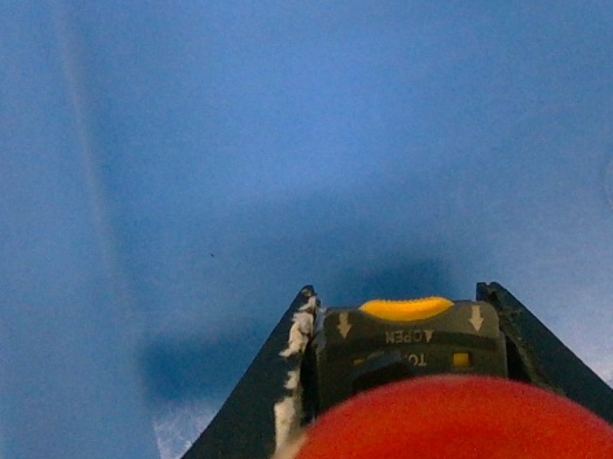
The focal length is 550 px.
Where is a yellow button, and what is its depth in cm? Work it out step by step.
Pixel: (392, 311)
Opposite edges: (365, 312), (450, 308)
Size in pixels = sqrt((450 - 365)^2 + (312 - 308)^2) = 85 px
Actual size: about 1.3 cm
Depth = focal length * actual size / size in pixels = 550 * 1.3 / 85 = 8.4 cm
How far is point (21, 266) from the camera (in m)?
0.110
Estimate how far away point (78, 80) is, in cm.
12.6
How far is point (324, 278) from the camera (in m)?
0.120
